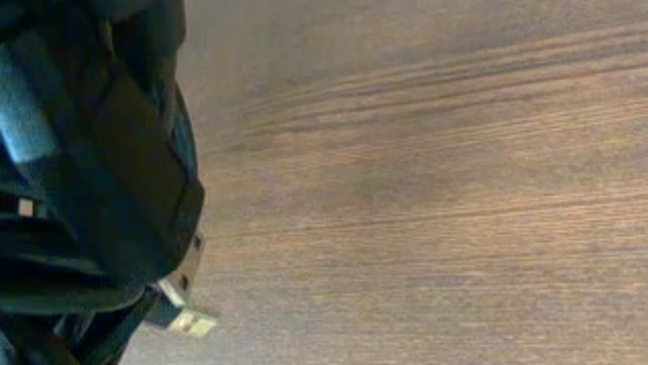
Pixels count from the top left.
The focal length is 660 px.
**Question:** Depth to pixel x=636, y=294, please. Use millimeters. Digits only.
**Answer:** 328

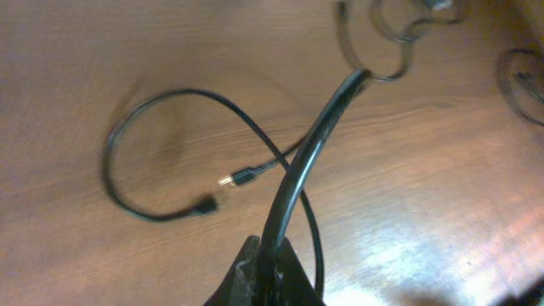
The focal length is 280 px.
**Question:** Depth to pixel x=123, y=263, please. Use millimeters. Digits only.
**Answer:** 266

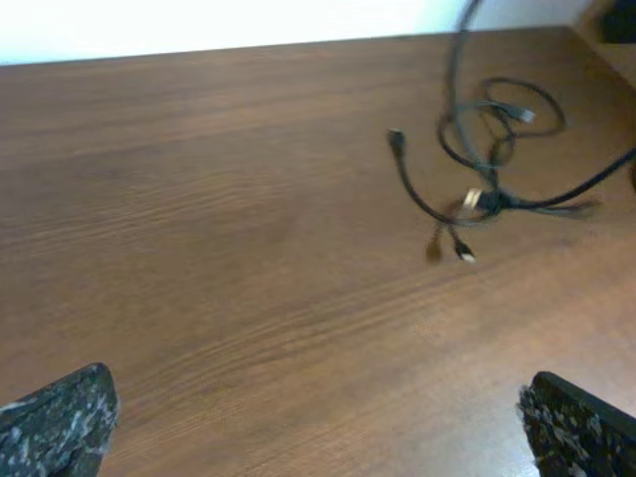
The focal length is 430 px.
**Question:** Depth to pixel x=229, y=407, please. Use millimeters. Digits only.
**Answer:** 351

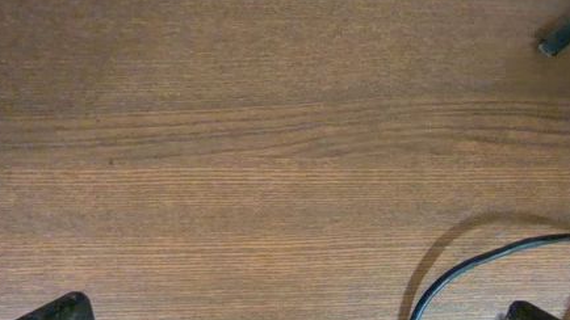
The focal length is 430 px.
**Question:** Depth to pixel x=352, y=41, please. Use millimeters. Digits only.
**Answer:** 311

